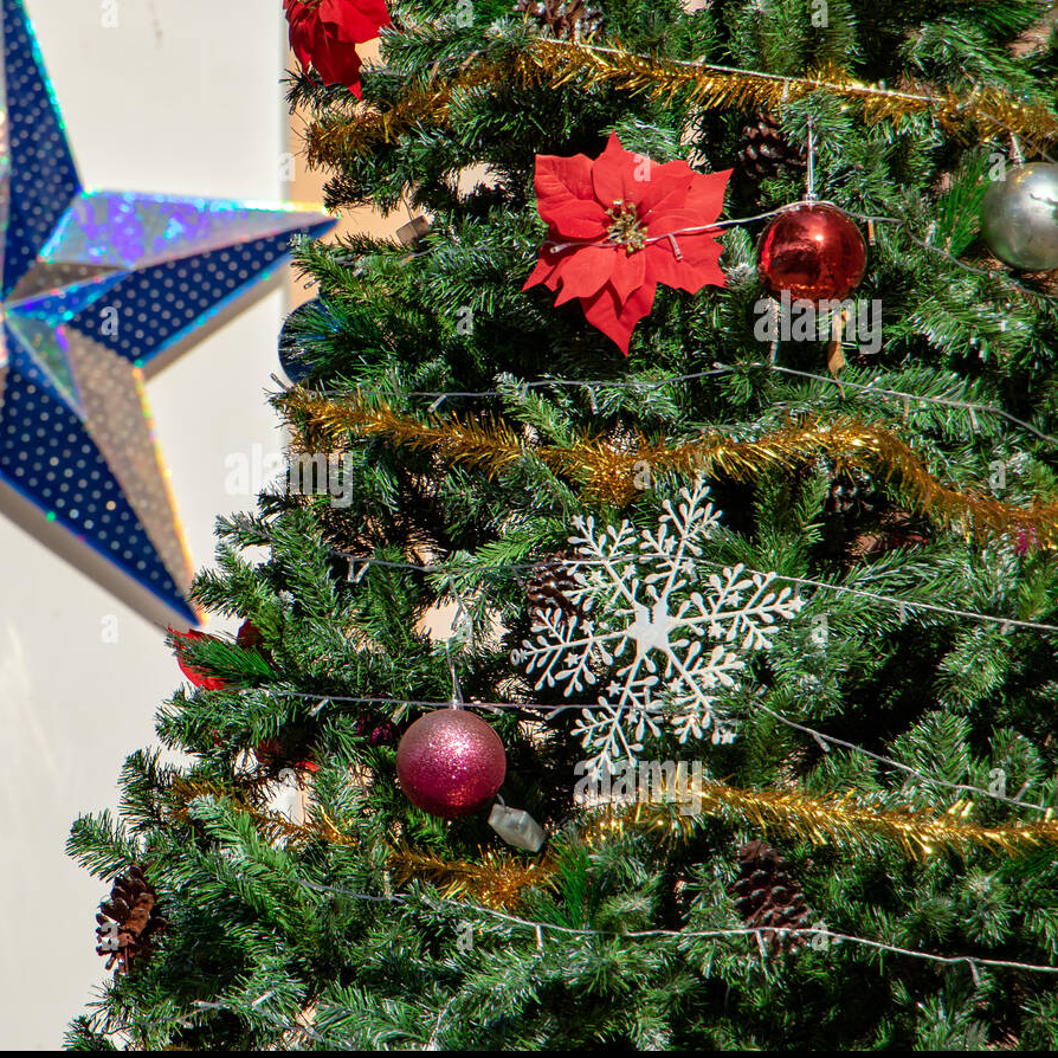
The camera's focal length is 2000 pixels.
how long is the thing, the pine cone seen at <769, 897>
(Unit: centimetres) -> 6.3 centimeters.
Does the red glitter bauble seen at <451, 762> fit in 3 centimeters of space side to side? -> No.
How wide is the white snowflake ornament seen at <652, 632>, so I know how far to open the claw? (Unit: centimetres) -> 14.1 centimeters.
